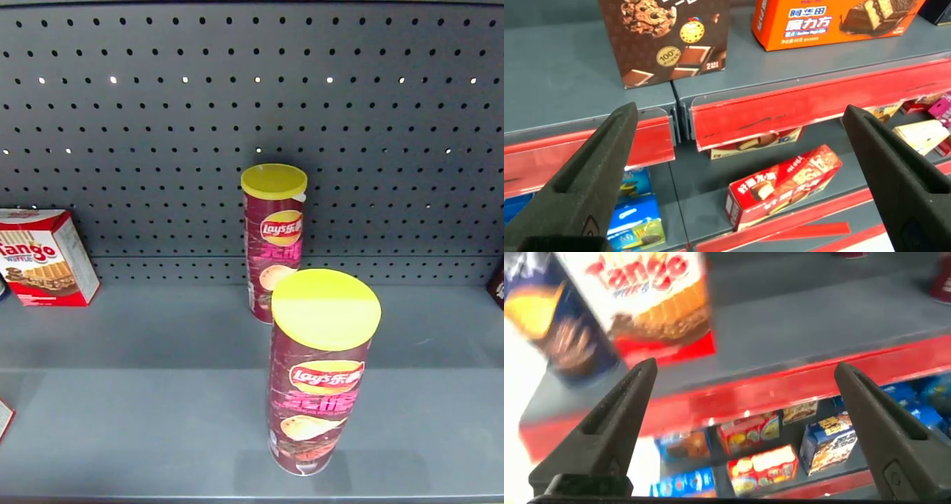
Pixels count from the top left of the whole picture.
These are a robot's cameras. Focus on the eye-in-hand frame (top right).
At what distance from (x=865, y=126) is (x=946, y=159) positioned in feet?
2.697

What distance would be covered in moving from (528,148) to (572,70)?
7.9cm

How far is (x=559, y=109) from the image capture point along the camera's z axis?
20.2 cm

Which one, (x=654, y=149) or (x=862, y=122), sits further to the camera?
(x=654, y=149)

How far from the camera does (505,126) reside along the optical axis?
187 mm

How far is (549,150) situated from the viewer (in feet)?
0.620

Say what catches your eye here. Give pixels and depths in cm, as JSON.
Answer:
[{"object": "red carton", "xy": [781, 187], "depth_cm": 49.1}]

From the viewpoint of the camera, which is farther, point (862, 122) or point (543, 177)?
point (543, 177)

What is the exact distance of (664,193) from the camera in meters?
0.579

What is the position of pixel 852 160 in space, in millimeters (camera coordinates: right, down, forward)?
(305, 84, 663)

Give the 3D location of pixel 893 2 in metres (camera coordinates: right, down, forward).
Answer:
(0.161, -0.119, 0.258)

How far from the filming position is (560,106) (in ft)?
0.670

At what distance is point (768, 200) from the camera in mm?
482

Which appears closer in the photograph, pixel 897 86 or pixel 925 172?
pixel 925 172

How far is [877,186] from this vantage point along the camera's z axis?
0.321 ft

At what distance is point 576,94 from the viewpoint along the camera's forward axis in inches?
8.38

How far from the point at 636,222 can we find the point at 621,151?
368 mm

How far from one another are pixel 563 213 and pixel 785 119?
0.672ft
